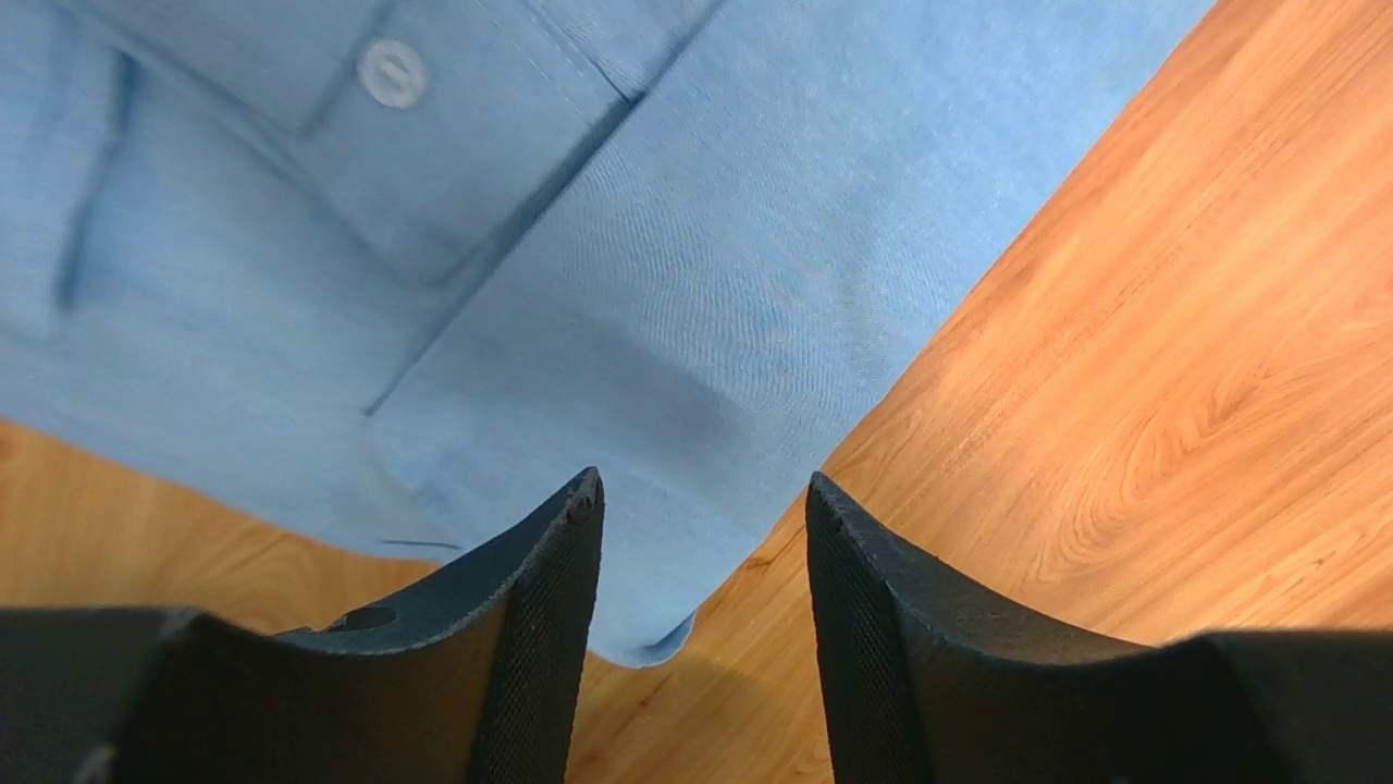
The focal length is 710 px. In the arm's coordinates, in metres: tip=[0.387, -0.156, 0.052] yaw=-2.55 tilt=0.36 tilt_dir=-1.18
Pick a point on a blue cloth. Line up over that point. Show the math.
Blue cloth: at (370, 308)
Going straight down, the gripper lands at: (692, 391)
Offset right in the picture ≈ -0.075 m
Offset up in the picture ≈ 0.026 m
Picture right, in the arm's axes = (cos(yaw), sin(yaw)) = (cos(-2.55), sin(-2.55)) = (-0.830, -0.558)
Picture up, in the arm's axes = (-sin(yaw), cos(yaw)) = (0.558, -0.830)
Move = offset right * picture right + offset up * picture up = -0.075 * (-0.830, -0.558) + 0.026 * (0.558, -0.830) = (0.077, 0.020) m
New position = tip + move = (0.387, -0.156) + (0.077, 0.020) = (0.464, -0.136) m
Distance to move = sqrt(0.077^2 + 0.020^2) = 0.080 m
Lined up already (within 0.02 m)? 0.080 >= 0.02, so no
